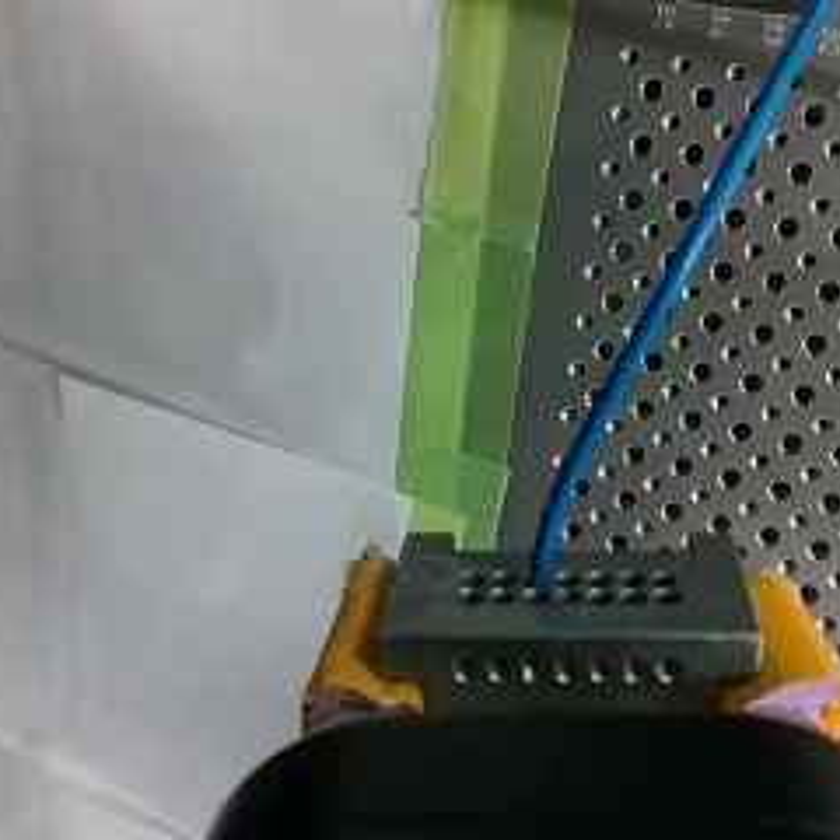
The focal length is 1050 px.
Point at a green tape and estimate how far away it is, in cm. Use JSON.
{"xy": [470, 369], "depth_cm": 44.3}
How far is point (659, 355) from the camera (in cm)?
41.8
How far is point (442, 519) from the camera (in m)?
0.467
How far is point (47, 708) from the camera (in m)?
0.596
